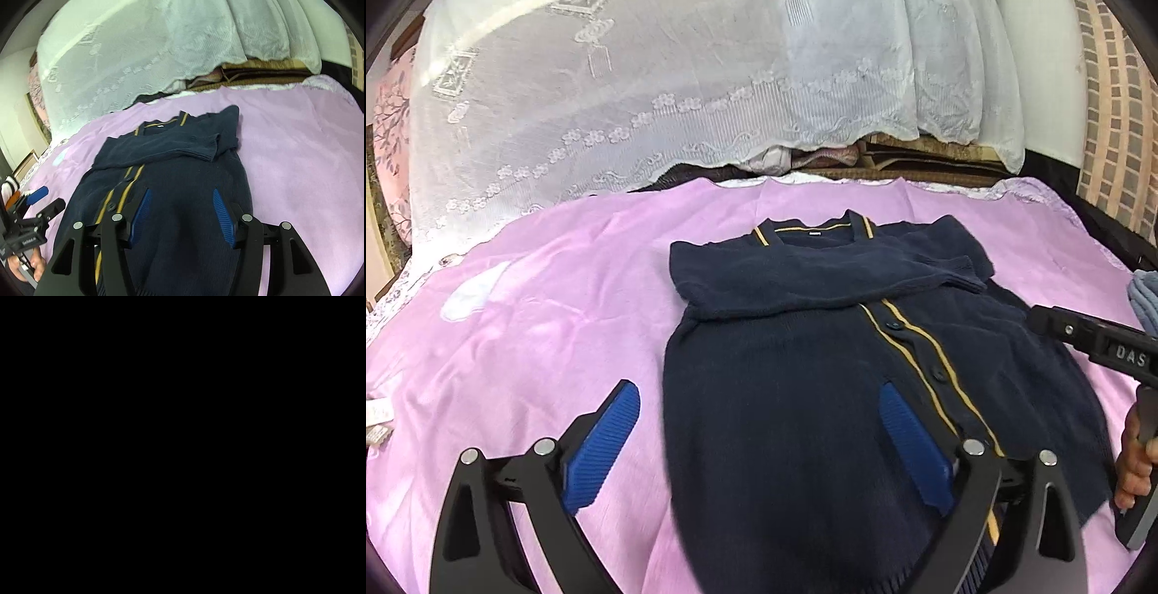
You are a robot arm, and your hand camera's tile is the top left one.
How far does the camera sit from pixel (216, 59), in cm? 45.9 centimeters or so.
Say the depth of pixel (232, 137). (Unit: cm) Maybe 21.8 centimeters.
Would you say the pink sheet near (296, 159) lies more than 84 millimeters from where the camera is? Yes.
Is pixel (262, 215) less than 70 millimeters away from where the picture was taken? No.
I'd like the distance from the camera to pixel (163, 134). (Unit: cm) Looks like 31.3 centimeters.
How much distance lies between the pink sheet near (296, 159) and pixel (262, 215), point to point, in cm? Around 10.4 centimeters, point to point.
